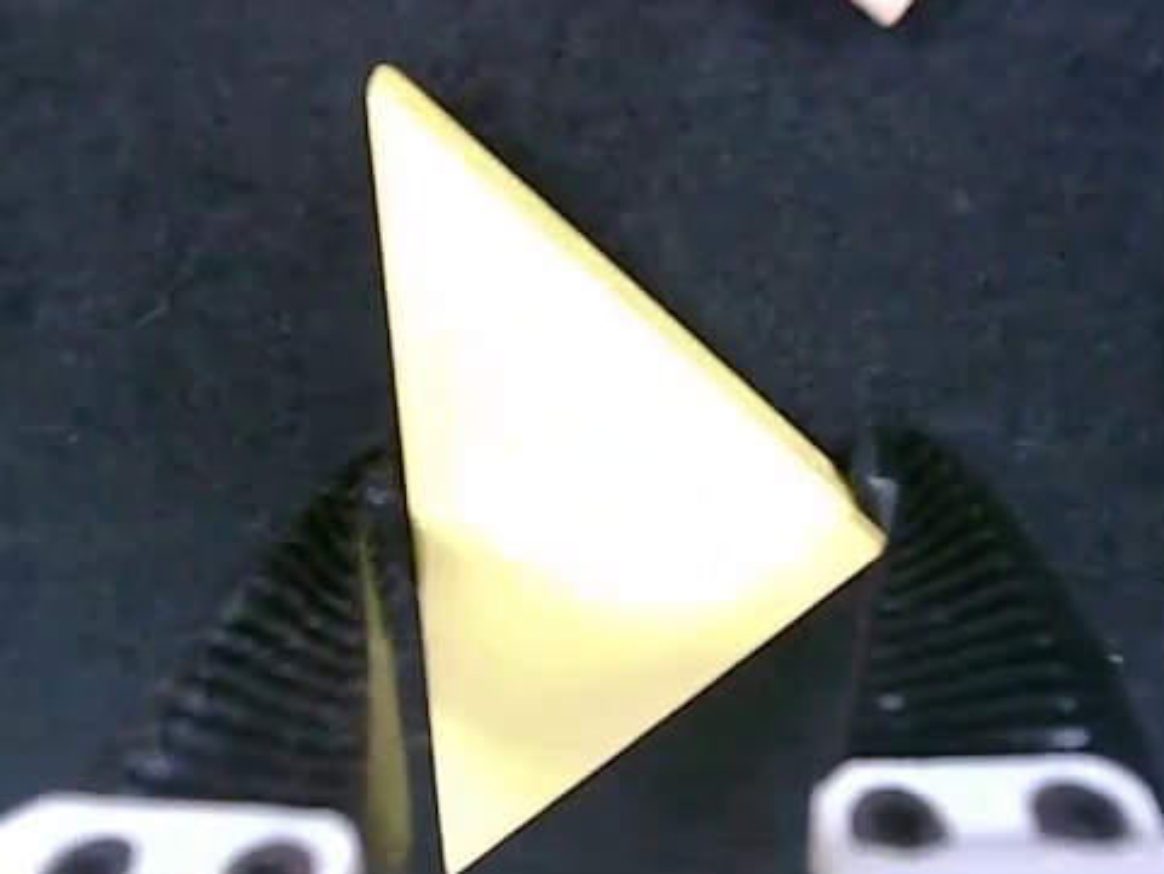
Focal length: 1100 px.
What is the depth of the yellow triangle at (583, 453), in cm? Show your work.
Actual size ≈ 4.0 cm
Edges: (406, 472), (794, 432)
Size in pixels = √((794 - 406)² + (472 - 432)²) = 390 px
Distance from the camera = focal length · actual size / size in pixels = 1100 · 4.0 / 390 = 11.3 cm
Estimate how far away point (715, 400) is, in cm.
10.7
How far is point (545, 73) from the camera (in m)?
0.100
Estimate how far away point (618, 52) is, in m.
0.099
